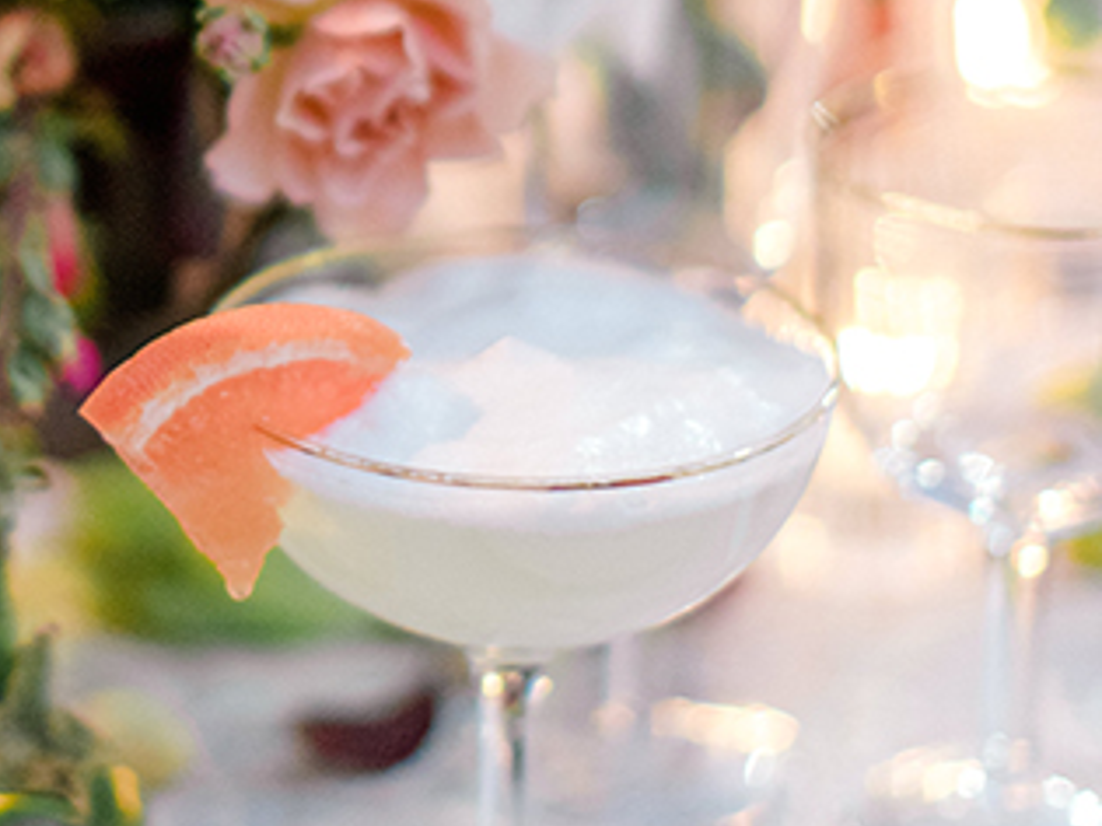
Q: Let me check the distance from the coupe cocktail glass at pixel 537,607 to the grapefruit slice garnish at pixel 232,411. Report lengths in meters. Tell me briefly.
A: The distance is about 0.060 m.
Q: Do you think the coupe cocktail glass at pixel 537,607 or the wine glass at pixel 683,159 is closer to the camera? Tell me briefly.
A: The coupe cocktail glass is closer.
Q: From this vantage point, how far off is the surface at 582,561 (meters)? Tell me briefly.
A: The surface at 582,561 sits about 0.583 m away.
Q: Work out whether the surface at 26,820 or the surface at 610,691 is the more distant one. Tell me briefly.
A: The surface at 610,691 lies farther out.
